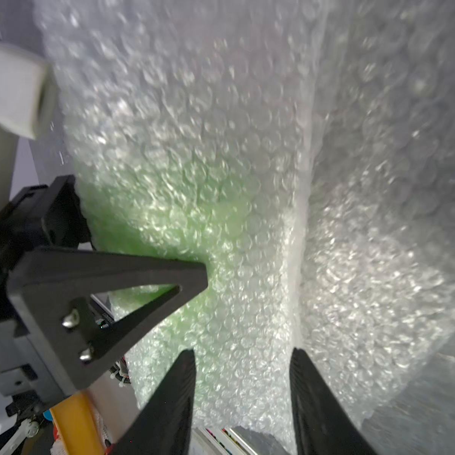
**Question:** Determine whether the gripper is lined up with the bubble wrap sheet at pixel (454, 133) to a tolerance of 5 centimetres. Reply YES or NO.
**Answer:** NO

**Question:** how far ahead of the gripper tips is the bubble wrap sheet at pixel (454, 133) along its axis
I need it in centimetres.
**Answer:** Looks like 4.5 centimetres.

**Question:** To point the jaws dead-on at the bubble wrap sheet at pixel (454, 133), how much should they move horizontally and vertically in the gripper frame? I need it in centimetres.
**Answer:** Shift 8.5 centimetres to the right and 7.1 centimetres up.

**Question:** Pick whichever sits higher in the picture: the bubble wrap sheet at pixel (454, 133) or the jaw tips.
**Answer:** In the picture, the bubble wrap sheet at pixel (454, 133) appears higher than the jaw tips.

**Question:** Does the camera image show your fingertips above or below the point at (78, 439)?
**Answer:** In the camera image, the fingertips are above the point at (78, 439).

